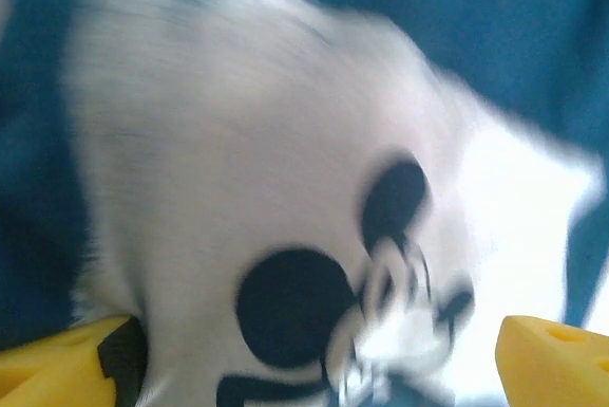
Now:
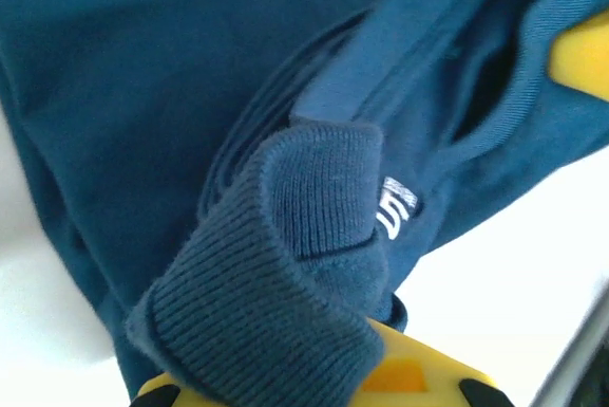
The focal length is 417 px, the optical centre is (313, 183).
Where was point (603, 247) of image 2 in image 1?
out of view
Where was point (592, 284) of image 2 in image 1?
out of view
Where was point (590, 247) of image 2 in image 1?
out of view
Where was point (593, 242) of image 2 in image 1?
out of view
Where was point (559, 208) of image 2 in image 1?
out of view
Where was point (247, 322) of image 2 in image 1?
moved
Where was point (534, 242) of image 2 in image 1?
out of view
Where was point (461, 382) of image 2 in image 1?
on the gripper
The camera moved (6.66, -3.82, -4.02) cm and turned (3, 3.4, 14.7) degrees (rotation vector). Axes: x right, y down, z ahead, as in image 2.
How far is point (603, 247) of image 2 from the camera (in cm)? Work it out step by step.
In image 1: out of view, so can't triangulate
Depth ≈ 41.7 cm
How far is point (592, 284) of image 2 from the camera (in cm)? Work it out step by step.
In image 1: out of view, so can't triangulate
Depth ≈ 39.6 cm
